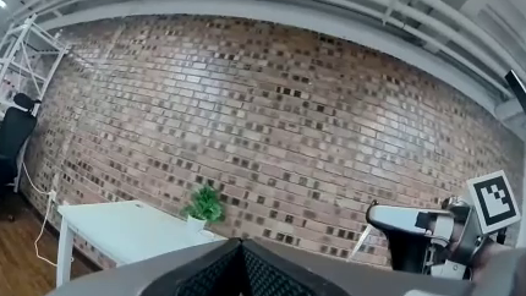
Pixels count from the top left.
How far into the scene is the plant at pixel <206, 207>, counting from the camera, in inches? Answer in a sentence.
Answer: Along the camera's viewing axis, the plant at pixel <206, 207> is 38.1 in out.
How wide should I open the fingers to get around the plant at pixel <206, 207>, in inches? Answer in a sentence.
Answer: In reality, the plant at pixel <206, 207> is 7.2 in wide.
